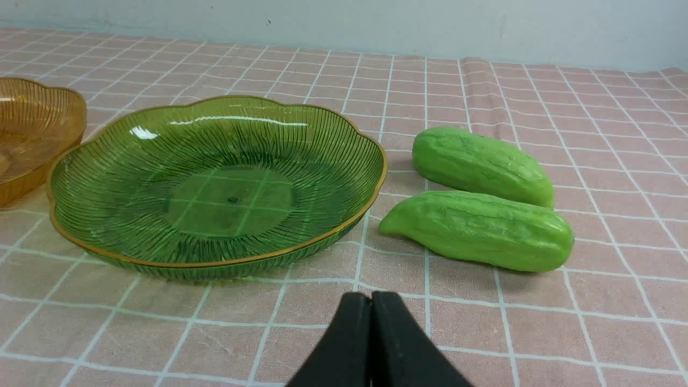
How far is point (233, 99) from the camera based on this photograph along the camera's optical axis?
479 millimetres

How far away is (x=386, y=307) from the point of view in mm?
105

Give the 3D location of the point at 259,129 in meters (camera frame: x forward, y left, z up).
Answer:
(0.469, 0.091, 0.070)

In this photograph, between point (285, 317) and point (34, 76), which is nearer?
point (285, 317)

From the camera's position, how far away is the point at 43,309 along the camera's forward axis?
0.306 metres

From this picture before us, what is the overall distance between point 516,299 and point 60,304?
296 millimetres

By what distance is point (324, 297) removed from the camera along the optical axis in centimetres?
32.1

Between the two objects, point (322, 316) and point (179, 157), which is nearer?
point (322, 316)

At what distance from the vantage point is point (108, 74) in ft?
2.063

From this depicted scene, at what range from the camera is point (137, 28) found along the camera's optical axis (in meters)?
0.763

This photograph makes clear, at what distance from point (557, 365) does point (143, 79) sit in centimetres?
57.2

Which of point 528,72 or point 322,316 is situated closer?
point 322,316

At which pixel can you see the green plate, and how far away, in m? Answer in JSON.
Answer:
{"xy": [214, 264], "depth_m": 0.289}

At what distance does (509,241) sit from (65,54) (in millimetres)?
663

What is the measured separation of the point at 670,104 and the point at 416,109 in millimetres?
327

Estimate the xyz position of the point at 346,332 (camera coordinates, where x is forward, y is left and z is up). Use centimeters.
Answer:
(9.4, 0.1, -2.5)

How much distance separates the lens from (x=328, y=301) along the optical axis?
1.046 feet

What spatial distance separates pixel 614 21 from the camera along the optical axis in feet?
2.233
